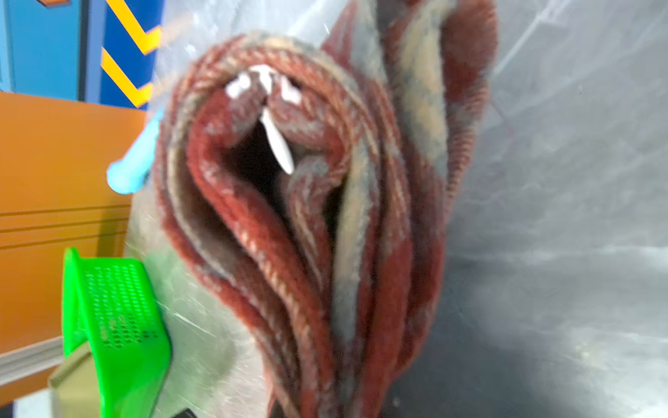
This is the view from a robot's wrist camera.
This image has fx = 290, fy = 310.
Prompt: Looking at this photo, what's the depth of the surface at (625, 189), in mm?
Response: Around 114 mm

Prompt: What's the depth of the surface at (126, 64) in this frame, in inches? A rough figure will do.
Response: Around 17 in

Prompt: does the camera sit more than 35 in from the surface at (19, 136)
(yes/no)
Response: No

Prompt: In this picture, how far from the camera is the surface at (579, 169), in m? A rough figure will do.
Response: Around 0.12 m

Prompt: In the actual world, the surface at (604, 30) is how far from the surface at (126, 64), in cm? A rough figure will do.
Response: Around 53 cm

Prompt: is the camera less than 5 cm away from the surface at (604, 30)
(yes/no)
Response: No

